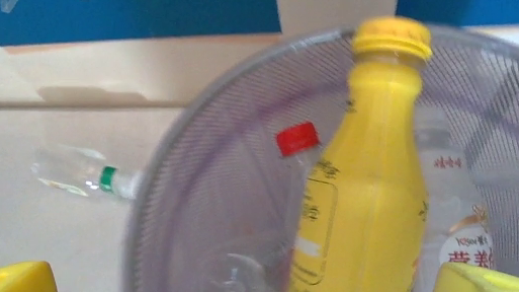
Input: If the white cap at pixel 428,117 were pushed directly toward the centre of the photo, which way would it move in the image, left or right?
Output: left
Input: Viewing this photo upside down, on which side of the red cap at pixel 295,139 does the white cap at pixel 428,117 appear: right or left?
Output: left
